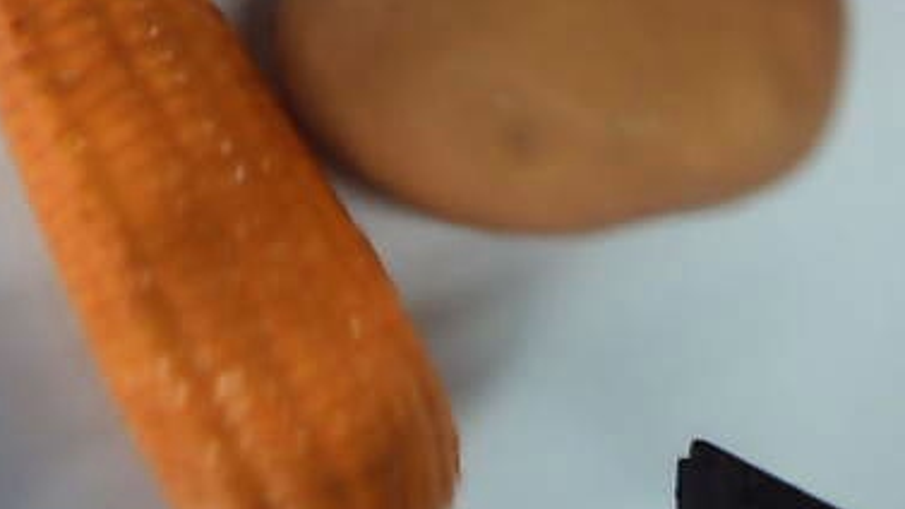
If the corn at (200, 214) were shoved straight away from the potato at (560, 22), which way would it slide in the camera's view, left or right?

left

Which direction, right or left in the image, do you nudge the corn at (200, 214) to move it farther from the potato at (560, 22)?

left

If you crop this photo from the bottom edge upward, is the potato at (560, 22) the last of the two to be cut away, compared with the corn at (200, 214)?

yes

